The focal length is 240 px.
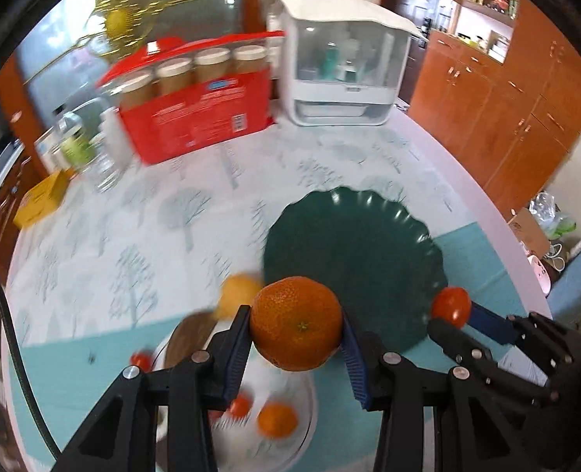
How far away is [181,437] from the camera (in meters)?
0.037

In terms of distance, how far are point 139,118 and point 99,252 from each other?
233mm

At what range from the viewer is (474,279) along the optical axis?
0.294 metres

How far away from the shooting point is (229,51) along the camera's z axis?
311mm

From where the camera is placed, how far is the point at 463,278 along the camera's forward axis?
296 mm

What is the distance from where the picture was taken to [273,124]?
493mm

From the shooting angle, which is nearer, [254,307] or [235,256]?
[254,307]

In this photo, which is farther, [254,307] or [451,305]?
[451,305]

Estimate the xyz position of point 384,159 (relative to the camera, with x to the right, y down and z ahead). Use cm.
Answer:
(18.6, -15.6, 43.7)

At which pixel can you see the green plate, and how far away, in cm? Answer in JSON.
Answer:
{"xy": [356, 256], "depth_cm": 30.3}

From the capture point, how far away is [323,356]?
95mm

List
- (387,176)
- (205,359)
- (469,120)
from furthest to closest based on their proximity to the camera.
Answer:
(469,120), (387,176), (205,359)

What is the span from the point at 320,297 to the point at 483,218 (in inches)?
18.48

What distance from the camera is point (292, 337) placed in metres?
0.092

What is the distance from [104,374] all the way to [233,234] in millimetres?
272

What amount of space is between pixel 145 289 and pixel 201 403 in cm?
28.1

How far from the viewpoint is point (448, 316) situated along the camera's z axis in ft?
0.433

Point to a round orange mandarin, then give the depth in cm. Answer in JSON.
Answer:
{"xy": [296, 323], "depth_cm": 9.4}

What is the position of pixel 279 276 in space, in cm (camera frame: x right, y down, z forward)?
(-1.3, 4.6, 27.2)
